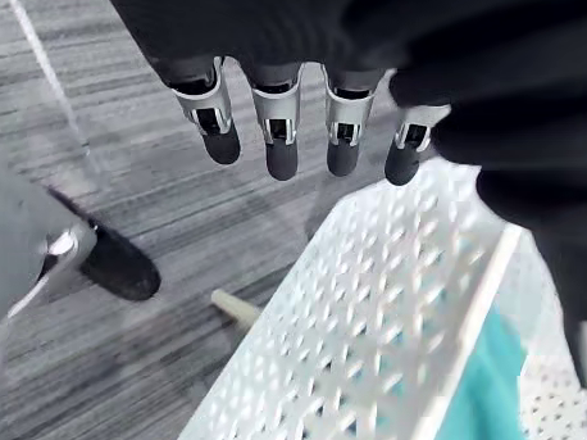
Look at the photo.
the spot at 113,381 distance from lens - 58.0 cm.
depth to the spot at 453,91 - 5.8 cm.
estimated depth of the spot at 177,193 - 62.4 cm.
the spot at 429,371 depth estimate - 12.5 cm.
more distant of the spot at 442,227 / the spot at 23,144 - The spot at 23,144.
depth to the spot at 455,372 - 11.9 cm.
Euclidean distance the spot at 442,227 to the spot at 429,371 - 6.7 cm.
